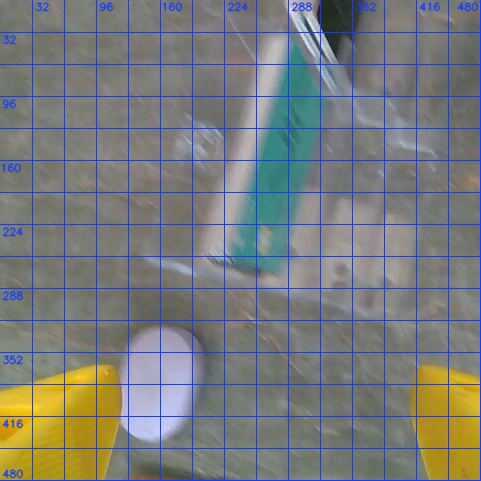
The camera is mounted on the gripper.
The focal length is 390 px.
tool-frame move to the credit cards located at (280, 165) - 0.6 cm to the right, 2.9 cm up, 8.6 cm forward
